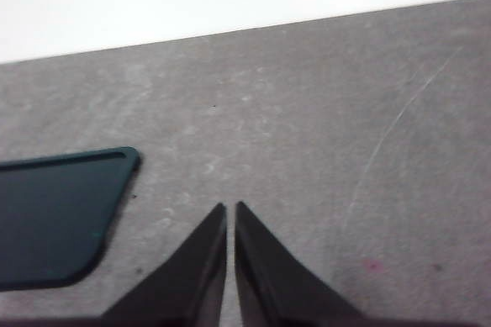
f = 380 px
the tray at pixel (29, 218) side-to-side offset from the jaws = left by 17.7 centimetres
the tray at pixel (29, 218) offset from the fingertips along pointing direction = 18.1 centimetres
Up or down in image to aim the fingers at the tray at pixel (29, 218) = down
